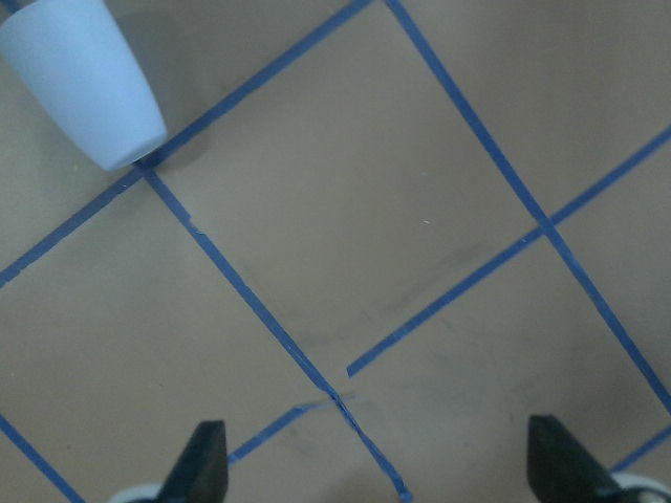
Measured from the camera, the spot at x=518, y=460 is 0.450 meters away.
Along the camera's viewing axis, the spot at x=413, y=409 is 0.437 meters out.
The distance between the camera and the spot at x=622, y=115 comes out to 0.417 meters.
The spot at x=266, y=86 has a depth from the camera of 0.396 meters.
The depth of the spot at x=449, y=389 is 0.437 meters.
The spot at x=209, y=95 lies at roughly 0.394 meters from the camera.
